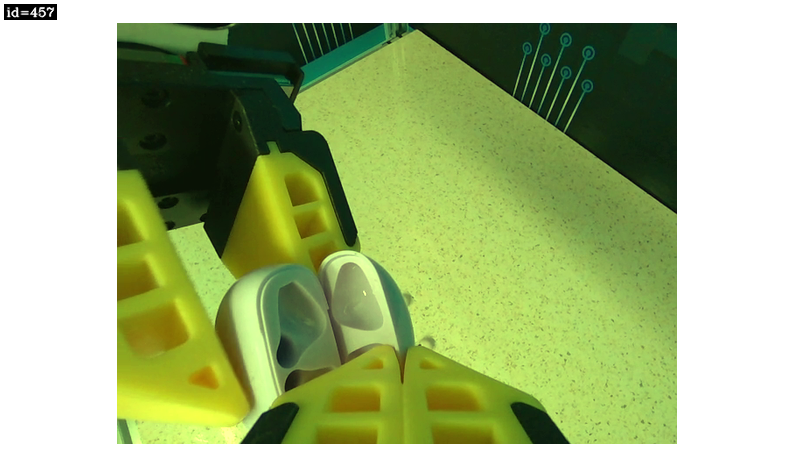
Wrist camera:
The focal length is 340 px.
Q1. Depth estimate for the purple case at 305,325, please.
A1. 3.6 in

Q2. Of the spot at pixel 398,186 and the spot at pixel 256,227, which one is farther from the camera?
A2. the spot at pixel 398,186

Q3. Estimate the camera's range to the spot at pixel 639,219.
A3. 18.3 in

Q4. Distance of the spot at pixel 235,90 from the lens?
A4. 3.9 in

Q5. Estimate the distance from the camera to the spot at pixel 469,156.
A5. 21.0 in

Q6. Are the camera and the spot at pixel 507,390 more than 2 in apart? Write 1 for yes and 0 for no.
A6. 1

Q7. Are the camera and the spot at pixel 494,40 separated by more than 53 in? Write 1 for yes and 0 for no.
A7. 0

